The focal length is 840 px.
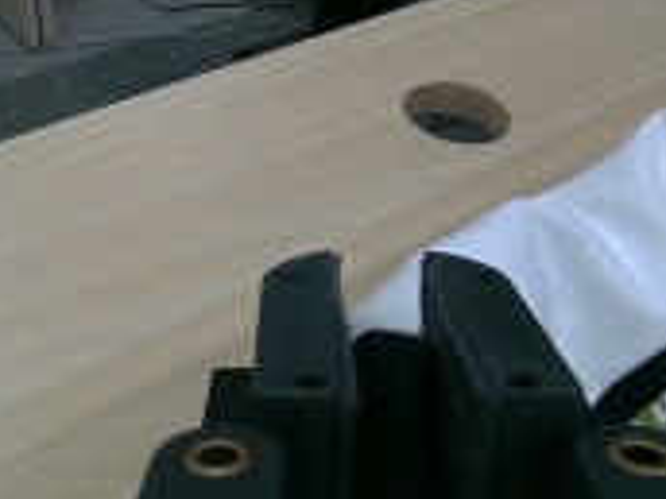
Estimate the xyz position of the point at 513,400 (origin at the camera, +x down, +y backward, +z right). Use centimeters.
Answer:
(1.4, -7.6, 1.6)

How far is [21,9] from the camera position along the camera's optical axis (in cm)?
161.4

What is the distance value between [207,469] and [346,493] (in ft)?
0.052

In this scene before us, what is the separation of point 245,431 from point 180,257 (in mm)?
230

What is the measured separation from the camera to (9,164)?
1.076 feet

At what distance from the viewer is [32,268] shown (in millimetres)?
288

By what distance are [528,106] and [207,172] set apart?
0.160 meters

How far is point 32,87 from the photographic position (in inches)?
62.57

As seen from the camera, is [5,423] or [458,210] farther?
[458,210]

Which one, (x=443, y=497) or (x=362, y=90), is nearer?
(x=443, y=497)

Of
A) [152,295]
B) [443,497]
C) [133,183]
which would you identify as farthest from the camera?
[133,183]

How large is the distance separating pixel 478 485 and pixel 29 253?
24.6 cm

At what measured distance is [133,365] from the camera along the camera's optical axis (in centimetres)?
26.3

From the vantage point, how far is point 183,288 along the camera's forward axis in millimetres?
289

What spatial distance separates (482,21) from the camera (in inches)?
18.05

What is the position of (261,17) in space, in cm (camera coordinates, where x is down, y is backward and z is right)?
(-51.6, -187.3, -16.1)

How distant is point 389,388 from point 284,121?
284mm

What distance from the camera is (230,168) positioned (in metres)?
0.341

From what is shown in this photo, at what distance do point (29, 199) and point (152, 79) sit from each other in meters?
1.401

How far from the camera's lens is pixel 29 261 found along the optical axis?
0.290 m

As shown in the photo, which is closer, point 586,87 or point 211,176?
point 211,176

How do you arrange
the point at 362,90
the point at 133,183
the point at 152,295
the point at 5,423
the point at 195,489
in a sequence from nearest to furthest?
the point at 195,489 < the point at 5,423 < the point at 152,295 < the point at 133,183 < the point at 362,90

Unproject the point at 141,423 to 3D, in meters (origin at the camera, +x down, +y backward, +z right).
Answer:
(0.052, -0.247, -0.057)
